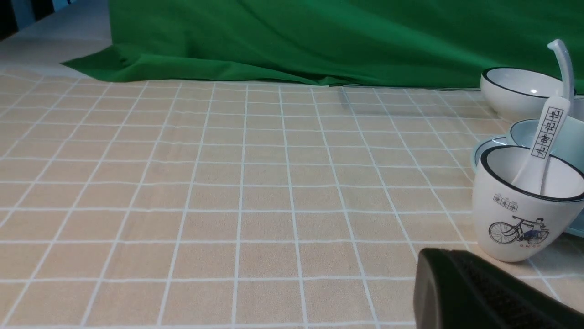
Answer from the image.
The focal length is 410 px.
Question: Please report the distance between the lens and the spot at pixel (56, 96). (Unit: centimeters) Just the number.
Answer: 54

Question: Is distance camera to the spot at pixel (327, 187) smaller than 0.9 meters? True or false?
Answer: True.

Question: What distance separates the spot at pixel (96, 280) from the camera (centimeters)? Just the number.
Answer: 29

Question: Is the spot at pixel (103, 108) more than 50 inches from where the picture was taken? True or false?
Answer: False.

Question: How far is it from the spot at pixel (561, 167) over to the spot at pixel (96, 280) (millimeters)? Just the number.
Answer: 360

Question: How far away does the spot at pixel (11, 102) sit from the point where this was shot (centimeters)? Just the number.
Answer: 52

